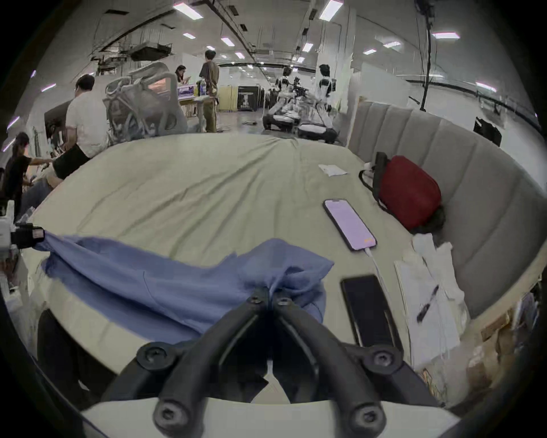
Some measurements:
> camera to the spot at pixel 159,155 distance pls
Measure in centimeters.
The camera is 59.0 centimeters from the spot at pixel 159,155.
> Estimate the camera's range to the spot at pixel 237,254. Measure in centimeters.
The spot at pixel 237,254 sits about 26.9 centimeters away.
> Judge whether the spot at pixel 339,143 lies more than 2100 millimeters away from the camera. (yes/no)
Yes.
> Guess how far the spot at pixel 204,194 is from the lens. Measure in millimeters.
Estimated at 388 millimeters.
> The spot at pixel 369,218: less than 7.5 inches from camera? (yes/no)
No.
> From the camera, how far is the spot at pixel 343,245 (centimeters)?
About 31.1 centimeters.
